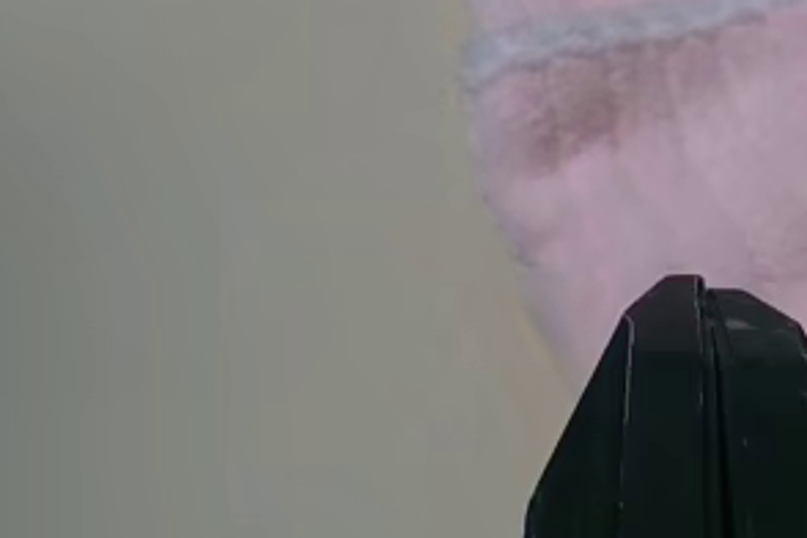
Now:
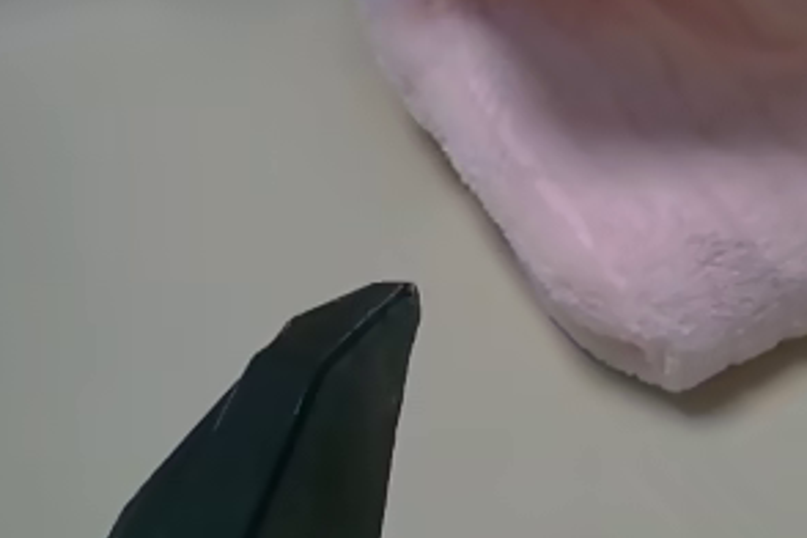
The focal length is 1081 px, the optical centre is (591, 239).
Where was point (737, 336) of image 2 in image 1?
hidden
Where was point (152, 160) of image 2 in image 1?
[204, 181]
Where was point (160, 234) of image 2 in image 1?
[205, 256]
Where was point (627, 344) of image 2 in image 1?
hidden
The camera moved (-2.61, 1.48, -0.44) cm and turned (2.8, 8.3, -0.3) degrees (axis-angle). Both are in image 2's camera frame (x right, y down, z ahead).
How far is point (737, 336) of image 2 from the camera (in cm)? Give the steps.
Same point in image 1: hidden, so can't triangulate
Estimated depth ≈ 19.7 cm
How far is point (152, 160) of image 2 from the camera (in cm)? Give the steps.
Same point in image 1: (204, 181)
Lens distortion: small
Without the rotation = (204, 181) rotated by (-2.8, -8.3, 0.3) degrees = (17, 229)
Disparity in x = 17 - 152 = -135 px
Pixels from centre = 17 - 591 = -574 px
Depth = (focal length × move right - pixels from centre × move ahead) / disparity = (1081 × (-2.61) - (-574) × (-0.44)) / (-135) = (-2821.41 - 252.56) / (-135) = -3073.97 / (-135) = 22.8 cm
